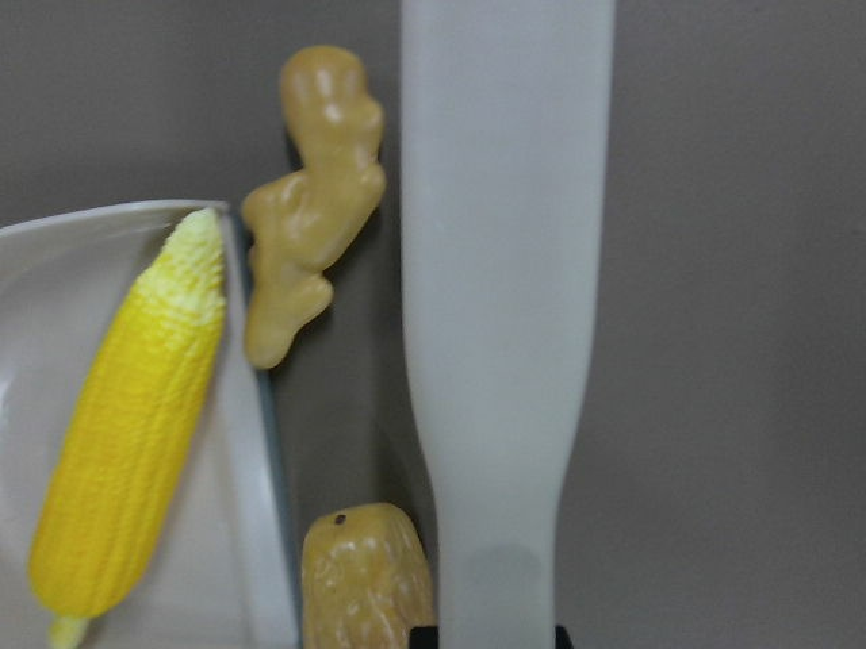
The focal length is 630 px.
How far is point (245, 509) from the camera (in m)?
0.291
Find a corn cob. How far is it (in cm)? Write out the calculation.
Pixel: (140, 404)
Edge pixels: (76, 408), (187, 446)
Size in the image = √((187 - 76)² + (446 - 408)²) = 117 px
True size ≈ 4.6 cm
Depth = focal length × true size / size in the image = 630 × 4.6 / 117 = 24.8 cm
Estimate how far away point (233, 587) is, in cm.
30.1
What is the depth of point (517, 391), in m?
0.115
